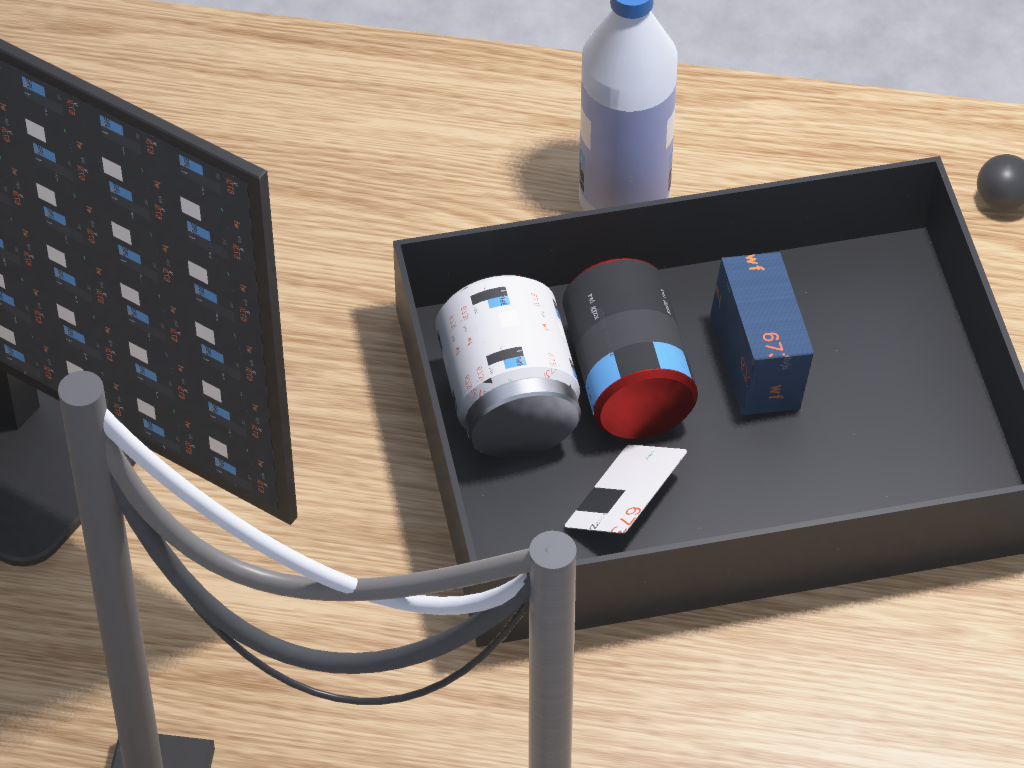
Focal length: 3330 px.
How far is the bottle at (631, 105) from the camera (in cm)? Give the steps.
True span ≈ 6.6 cm
Endpoints: (581, 104), (674, 106)
Span in the image = √((674 − 581)² + (106 − 104)²) = 93 px
Depth = focal length × true span ÷ span in the image = 3330 × 6.6 ÷ 93 = 236.3 cm
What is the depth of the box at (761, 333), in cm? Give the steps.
True span ≈ 11.3 cm
Endpoints: (737, 256), (785, 410)
Span in the image = √((785 − 737)² + (410 − 256)²) = 161 px
Depth = focal length × true span ÷ span in the image = 3330 × 11.3 ÷ 161 = 233.7 cm
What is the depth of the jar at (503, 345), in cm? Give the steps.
True span ≈ 12.5 cm
Endpoints: (486, 278), (532, 453)
Span in the image = √((532 − 486)² + (453 − 278)²) = 181 px
Depth = focal length × true span ÷ span in the image = 3330 × 12.5 ÷ 181 = 230.0 cm
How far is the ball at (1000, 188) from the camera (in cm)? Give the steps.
True span ≈ 4.1 cm
Endpoints: (1000, 155), (1000, 211)
Span in the image = 211 − 155 = 56 px
Depth = focal length × true span ÷ span in the image = 3330 × 4.1 ÷ 56 = 243.8 cm
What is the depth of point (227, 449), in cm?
214.6
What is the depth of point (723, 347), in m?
2.362
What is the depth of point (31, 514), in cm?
227.5
